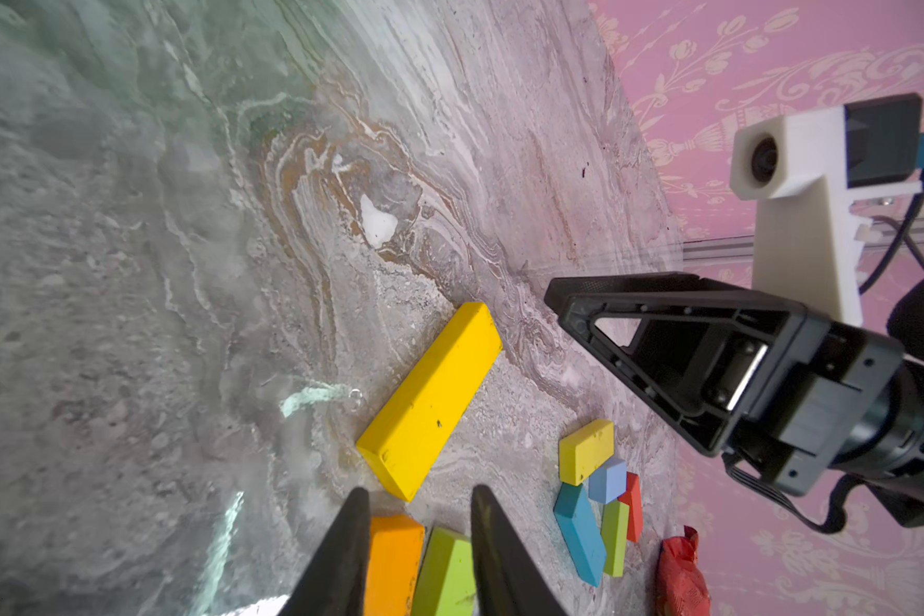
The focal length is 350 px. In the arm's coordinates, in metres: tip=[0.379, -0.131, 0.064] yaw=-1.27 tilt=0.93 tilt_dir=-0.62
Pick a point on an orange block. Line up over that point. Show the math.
Orange block: at (395, 533)
Where the gripper would land: (321, 453)
Error right in the picture ≈ 0.023 m
Error up in the picture ≈ -0.032 m
Picture right, in the arm's axes = (cos(yaw), sin(yaw)) = (cos(-1.27), sin(-1.27)) = (0.296, -0.955)
Picture up, in the arm's axes = (-sin(yaw), cos(yaw)) = (0.955, 0.296)
Move = error right × picture right + error up × picture up = 0.023 × (0.296, -0.955) + (-0.032) × (0.955, 0.296) = (-0.024, -0.031) m
Goal = tip + move = (0.379, -0.131) + (-0.024, -0.031) = (0.355, -0.162) m
Distance to move = √((-0.024)² + (-0.031)²) = 0.039 m
Lined up to begin with (within 0.02 m)? 0.039 ≥ 0.02, so no
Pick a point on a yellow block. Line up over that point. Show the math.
Yellow block: at (402, 442)
Where the gripper would land: (321, 453)
Error right in the picture ≈ 0.026 m
Error up in the picture ≈ 0.000 m
Picture right, in the arm's axes = (cos(yaw), sin(yaw)) = (cos(-1.27), sin(-1.27)) = (0.296, -0.955)
Picture up, in the arm's axes = (-sin(yaw), cos(yaw)) = (0.955, 0.296)
Move = error right × picture right + error up × picture up = 0.026 × (0.296, -0.955) + 0.000 × (0.955, 0.296) = (0.008, -0.025) m
Goal = tip + move = (0.379, -0.131) + (0.008, -0.025) = (0.387, -0.156) m
Distance to move = √(0.008² + (-0.025)²) = 0.026 m
Lined up to begin with (within 0.02 m)? 0.026 ≥ 0.02, so no
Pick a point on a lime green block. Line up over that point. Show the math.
Lime green block: at (617, 511)
Where the gripper would land: (321, 453)
Error right in the picture ≈ 0.305 m
Error up in the picture ≈ -0.129 m
Picture right, in the arm's axes = (cos(yaw), sin(yaw)) = (cos(-1.27), sin(-1.27)) = (0.296, -0.955)
Picture up, in the arm's axes = (-sin(yaw), cos(yaw)) = (0.955, 0.296)
Move = error right × picture right + error up × picture up = 0.305 × (0.296, -0.955) + (-0.129) × (0.955, 0.296) = (-0.033, -0.329) m
Goal = tip + move = (0.379, -0.131) + (-0.033, -0.329) = (0.346, -0.460) m
Distance to move = √((-0.033)² + (-0.329)²) = 0.331 m
Lined up to begin with (within 0.02 m)? 0.331 ≥ 0.02, so no
